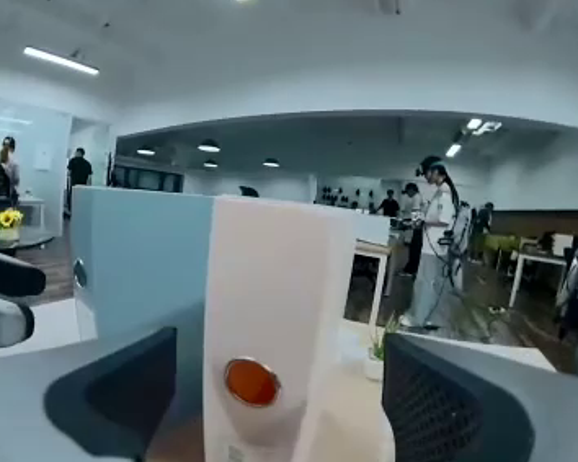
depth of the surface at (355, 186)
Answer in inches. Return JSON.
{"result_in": 190.7}
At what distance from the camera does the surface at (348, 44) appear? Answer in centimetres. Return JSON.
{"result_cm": 232.5}
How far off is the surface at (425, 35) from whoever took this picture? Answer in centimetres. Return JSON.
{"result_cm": 197.0}
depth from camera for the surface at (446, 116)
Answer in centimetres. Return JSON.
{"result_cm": 211.7}
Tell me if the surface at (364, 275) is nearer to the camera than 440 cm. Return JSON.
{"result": true}
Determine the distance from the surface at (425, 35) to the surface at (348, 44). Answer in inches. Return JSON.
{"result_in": 33.6}
